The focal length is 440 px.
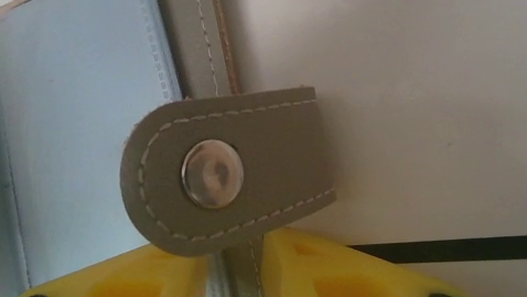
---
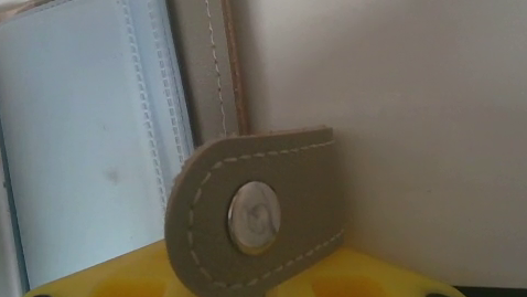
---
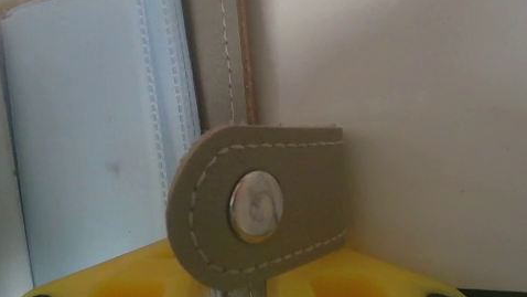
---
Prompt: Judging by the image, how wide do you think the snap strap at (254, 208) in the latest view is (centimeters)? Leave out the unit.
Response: 2.4

